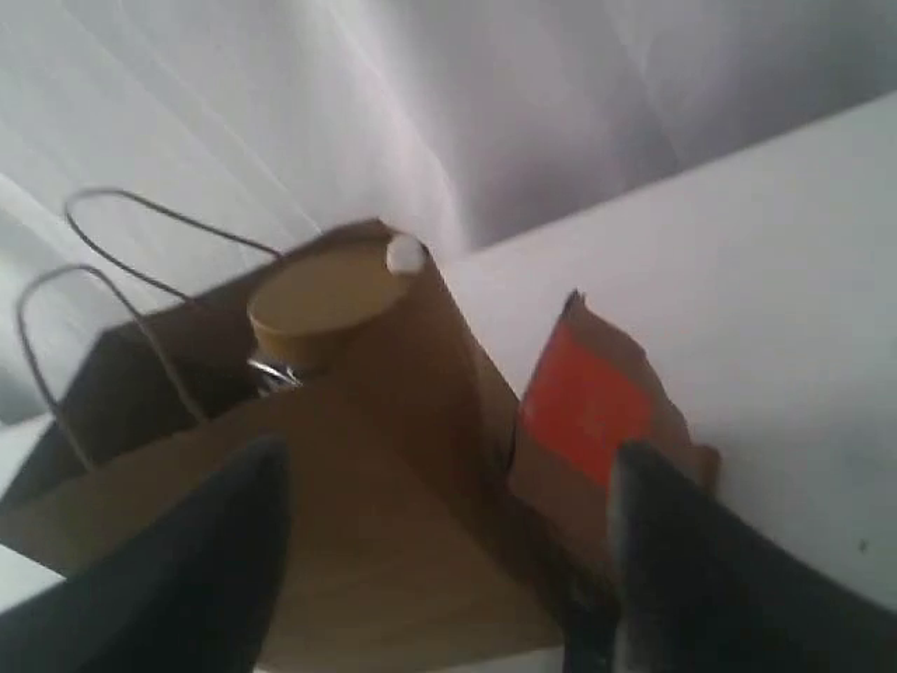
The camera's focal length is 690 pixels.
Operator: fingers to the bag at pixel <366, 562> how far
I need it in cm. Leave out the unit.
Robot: 27.7
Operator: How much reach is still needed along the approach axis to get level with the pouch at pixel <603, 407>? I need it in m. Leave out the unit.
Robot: 0.246
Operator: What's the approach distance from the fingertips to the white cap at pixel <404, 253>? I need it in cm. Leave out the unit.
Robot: 23.1
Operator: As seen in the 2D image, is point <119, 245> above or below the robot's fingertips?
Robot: above
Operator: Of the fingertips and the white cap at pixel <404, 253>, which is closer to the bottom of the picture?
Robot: the fingertips
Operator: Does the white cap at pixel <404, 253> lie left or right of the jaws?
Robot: left
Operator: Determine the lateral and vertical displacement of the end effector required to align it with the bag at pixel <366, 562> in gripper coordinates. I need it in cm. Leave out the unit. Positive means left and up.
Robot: 4.3, -18.6
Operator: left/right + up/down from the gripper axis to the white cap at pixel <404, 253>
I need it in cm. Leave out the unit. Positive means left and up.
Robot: 2.0, -2.2
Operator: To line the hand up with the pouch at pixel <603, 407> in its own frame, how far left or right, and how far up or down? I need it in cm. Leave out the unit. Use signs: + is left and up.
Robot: -9.0, -11.7
